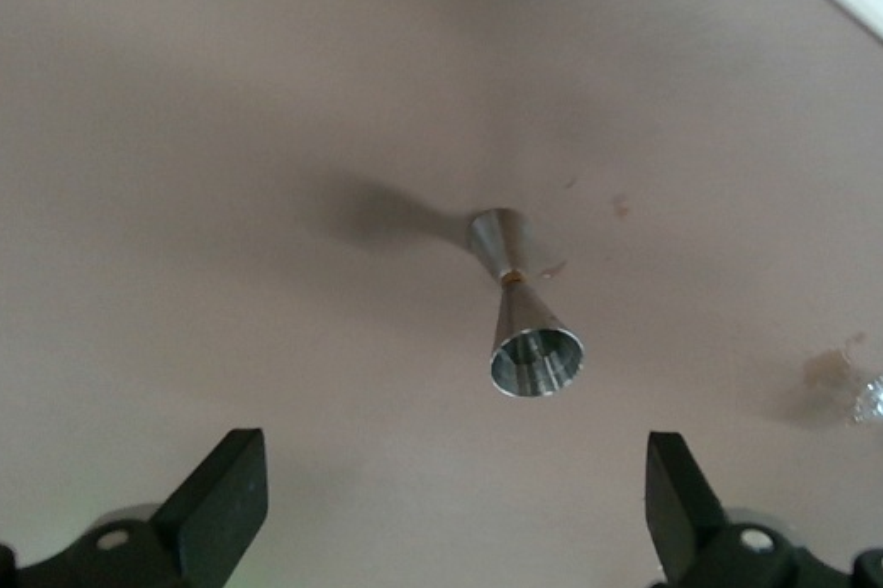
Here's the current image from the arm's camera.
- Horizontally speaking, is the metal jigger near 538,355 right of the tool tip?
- Yes
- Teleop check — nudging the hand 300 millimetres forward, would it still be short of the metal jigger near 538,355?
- No
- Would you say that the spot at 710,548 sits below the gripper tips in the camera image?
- Yes
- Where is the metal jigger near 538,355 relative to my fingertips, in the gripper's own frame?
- Right 31 millimetres / down 20 millimetres / forward 171 millimetres
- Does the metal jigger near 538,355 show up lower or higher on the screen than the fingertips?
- Higher
